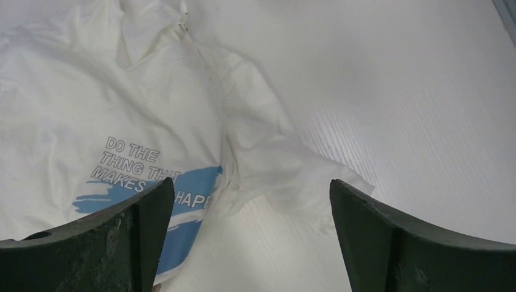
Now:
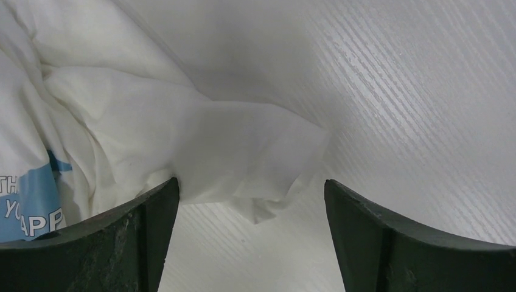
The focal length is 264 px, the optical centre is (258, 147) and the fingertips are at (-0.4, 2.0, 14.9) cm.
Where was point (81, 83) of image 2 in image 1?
[245, 127]
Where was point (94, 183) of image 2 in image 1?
[230, 185]
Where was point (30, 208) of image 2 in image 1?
[198, 189]
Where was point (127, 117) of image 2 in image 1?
[268, 151]
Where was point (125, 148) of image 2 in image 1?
[257, 170]
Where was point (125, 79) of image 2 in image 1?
[272, 132]
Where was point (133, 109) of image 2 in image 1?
[272, 148]
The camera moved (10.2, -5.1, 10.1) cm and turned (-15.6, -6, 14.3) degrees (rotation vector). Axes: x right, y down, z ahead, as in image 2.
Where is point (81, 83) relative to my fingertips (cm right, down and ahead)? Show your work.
In image 1: (245, 127)
Lens distortion: small
Corrected for the turn = (245, 127) rotated by (15.6, 6, -14.3) degrees = (258, 53)
Shift in x = 258 - 81 = 177 px
Pixels from centre = 258 - 258 = 0 px
Depth = (focal length * move right - pixels from centre * move ahead) / shift = (264 * 10.2 - 0 * 10.1) / 177 = (2692.8 - 0) / 177 = 2692.8 / 177 = 15.2 cm
Right of the camera = (x - centre x) * depth / focal length = (81 - 258) * 15.2 / 264 = -10.2 cm
Down from the camera = (y - centre y) * depth / focal length = (83 - 147) * 15.2 / 264 = -3.7 cm
From the fingertips = (right, down, depth) - fingertips = (-10.2, -3.7, 15.2) - (-0.4, 2.0, 14.9) = (-9.8, -5.7, 0.3) cm
Between the fingers? no
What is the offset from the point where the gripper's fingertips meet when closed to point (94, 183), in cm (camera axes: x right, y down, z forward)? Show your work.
In image 1: (230, 185)
Lens distortion: small
Corrected for the turn = (230, 185) rotated by (15.6, 6, -14.3) degrees = (259, 116)
Shift in x = 259 - 94 = 165 px
Pixels from centre = 259 - 258 = 1 px
Depth = (focal length * move right - pixels from centre * move ahead) / shift = (264 * 10.2 - 1 * 10.1) / 165 = (2692.8 - 10.1) / 165 = 2682.7 / 165 = 16.3 cm
Right of the camera = (x - centre x) * depth / focal length = (94 - 258) * 16.3 / 264 = -10.1 cm
Down from the camera = (y - centre y) * depth / focal length = (183 - 147) * 16.3 / 264 = 2.2 cm
From the fingertips = (right, down, depth) - fingertips = (-10.1, 2.2, 16.3) - (-0.4, 2.0, 14.9) = (-9.7, 0.2, 1.4) cm
Between the fingers? no
